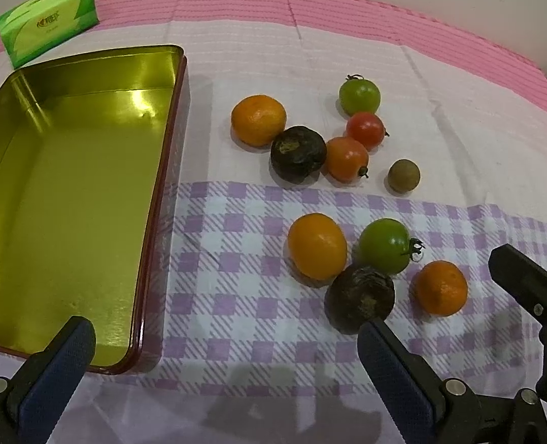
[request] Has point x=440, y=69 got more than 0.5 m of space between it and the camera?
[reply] No
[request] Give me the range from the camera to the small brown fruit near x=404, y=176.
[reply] 0.216 m
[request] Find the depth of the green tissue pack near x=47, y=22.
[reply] 0.248 m
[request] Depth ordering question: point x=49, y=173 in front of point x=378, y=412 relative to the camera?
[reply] No
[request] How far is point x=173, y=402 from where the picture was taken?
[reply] 0.144 m
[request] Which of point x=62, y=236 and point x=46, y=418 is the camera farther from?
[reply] Point x=62, y=236
